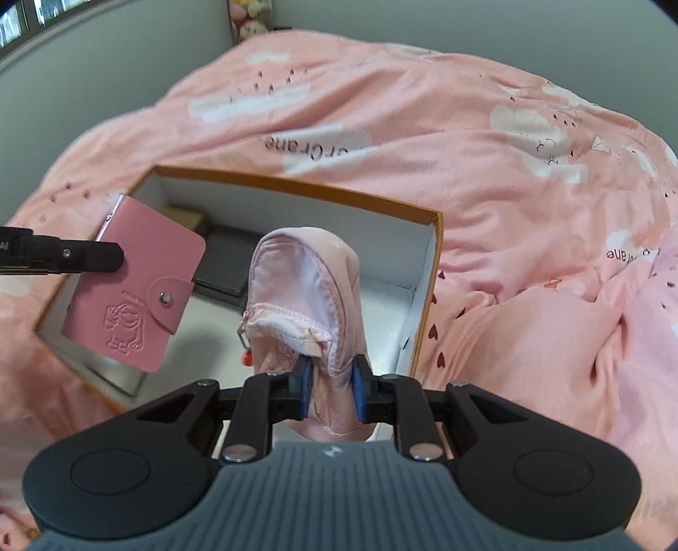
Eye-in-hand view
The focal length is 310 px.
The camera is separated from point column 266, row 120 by 406 mm.
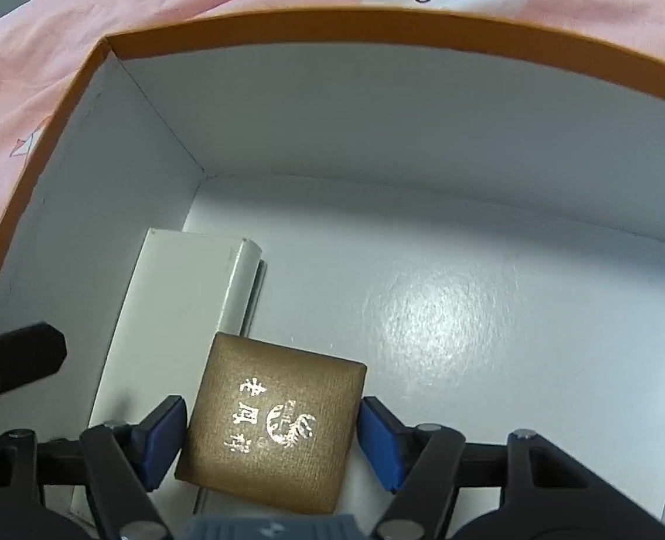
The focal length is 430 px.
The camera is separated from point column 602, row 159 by 160 mm.
